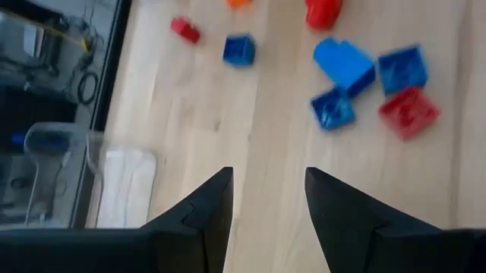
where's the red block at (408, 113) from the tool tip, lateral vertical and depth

It's 124 millimeters right, 7 millimeters up and 99 millimeters forward.

